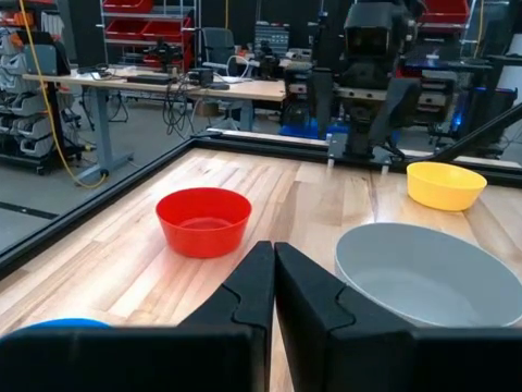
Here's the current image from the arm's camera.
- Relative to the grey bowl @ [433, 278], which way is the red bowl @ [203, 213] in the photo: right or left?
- left
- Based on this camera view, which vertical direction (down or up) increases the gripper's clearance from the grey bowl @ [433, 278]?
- up
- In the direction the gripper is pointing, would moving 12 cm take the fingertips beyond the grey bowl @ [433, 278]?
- no
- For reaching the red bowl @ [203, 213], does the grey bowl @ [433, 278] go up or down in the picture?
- up
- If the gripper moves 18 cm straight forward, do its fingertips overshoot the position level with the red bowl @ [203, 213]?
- no
